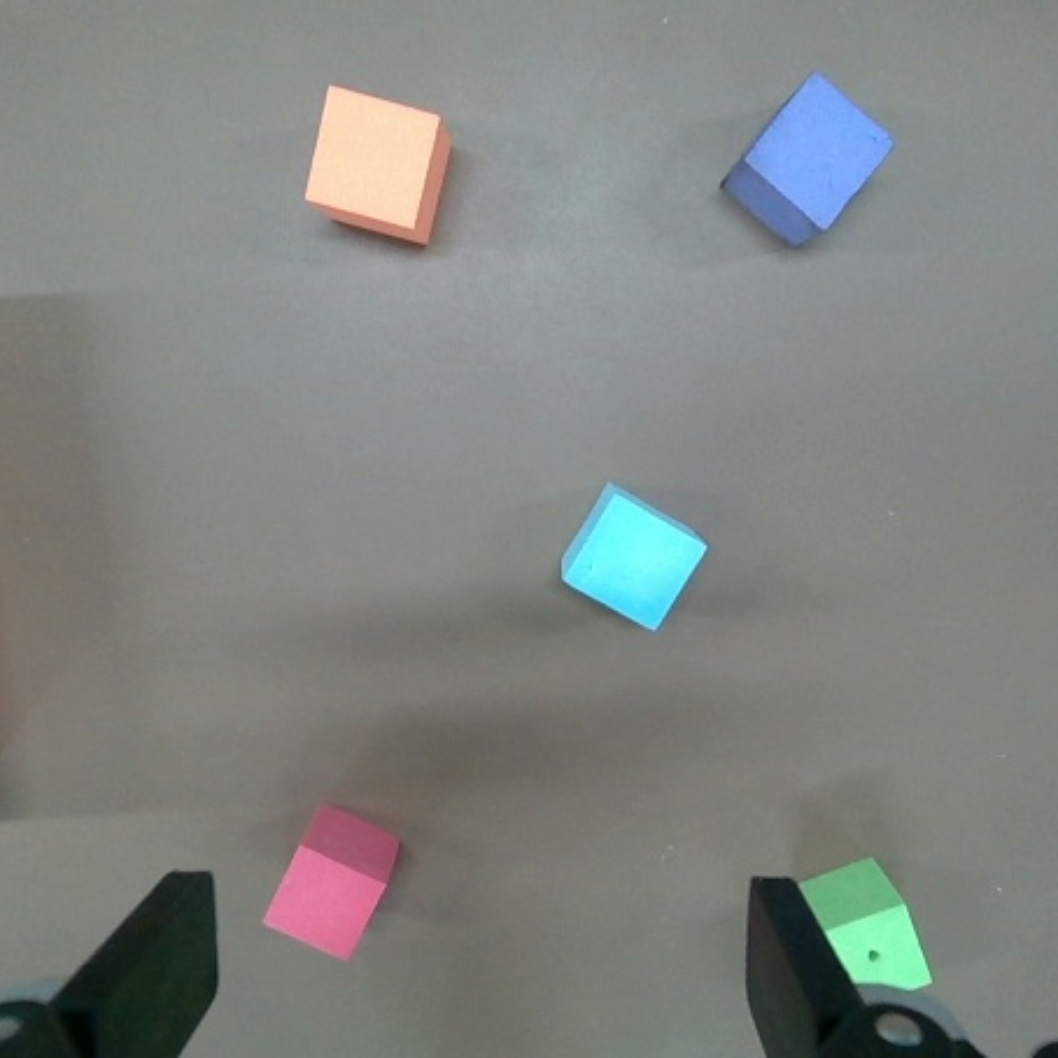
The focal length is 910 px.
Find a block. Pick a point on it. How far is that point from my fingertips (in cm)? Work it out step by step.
Where the fingertips would meet: pixel (486, 896), depth ≈ 16.4 cm
Block: pixel (819, 150), depth ≈ 47.6 cm
Forward = object depth − fingertip depth = 47.6 − 16.4 = 31.2 cm
Right of the fingertips ≈ 15.7 cm
Down from the fingertips ≈ -27.7 cm
Total distance = √(forward² + right² + down²) = √(31.2² + 15.7² + (-27.7)²) = 44.6 cm
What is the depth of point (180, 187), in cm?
53.4
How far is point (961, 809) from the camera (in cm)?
61.1
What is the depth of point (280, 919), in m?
0.56
